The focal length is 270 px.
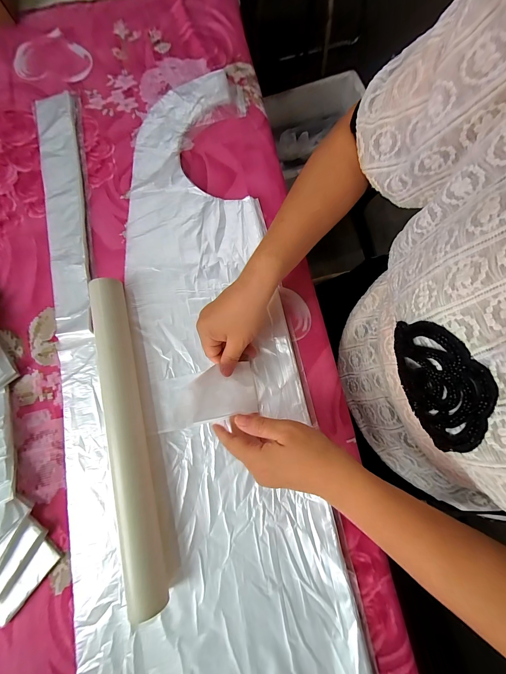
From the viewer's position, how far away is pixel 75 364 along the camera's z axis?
335 millimetres

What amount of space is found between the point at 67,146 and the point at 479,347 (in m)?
0.575

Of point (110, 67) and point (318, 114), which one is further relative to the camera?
point (318, 114)

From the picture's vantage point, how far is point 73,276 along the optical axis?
0.362m

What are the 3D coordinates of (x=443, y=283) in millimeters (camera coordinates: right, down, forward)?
(136, -38, 193)

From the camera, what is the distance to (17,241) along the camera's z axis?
0.381 metres

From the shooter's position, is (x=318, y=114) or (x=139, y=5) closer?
(x=139, y=5)

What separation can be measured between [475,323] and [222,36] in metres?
0.597

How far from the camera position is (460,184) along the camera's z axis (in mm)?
187

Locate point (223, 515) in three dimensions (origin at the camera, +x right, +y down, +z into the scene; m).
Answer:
(-0.034, 0.202, 0.297)

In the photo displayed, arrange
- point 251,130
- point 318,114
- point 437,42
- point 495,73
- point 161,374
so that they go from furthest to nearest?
point 318,114 > point 251,130 > point 161,374 > point 437,42 > point 495,73

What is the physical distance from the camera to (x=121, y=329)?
0.337 meters

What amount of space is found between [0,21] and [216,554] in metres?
0.881

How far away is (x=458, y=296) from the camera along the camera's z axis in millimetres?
182

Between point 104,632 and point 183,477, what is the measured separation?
0.169 meters

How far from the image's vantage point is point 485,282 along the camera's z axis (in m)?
0.170

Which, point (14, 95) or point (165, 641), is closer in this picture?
point (165, 641)

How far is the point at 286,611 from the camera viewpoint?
27.8 centimetres

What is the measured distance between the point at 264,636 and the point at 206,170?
0.580m

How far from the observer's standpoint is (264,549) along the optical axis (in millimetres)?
289

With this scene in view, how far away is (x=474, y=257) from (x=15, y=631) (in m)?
0.556

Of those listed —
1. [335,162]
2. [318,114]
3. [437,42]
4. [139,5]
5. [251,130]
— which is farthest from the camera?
[318,114]

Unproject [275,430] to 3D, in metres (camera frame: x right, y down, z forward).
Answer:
(0.021, 0.088, 0.247)
